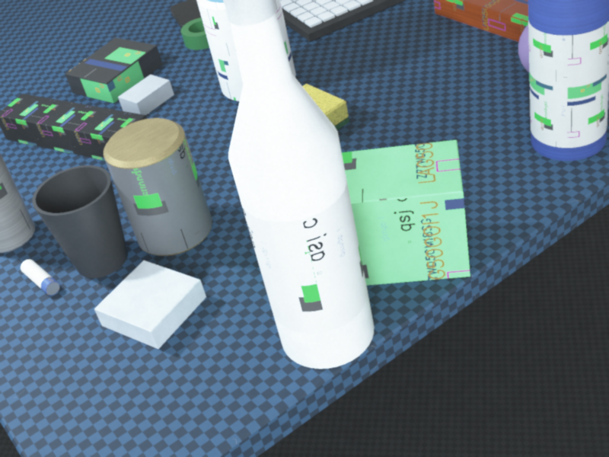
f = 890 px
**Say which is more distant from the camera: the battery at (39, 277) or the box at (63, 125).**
The box is the farther one.

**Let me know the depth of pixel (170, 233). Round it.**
Depth: 32 inches.

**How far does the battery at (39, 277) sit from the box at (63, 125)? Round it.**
It comes to 9 inches.

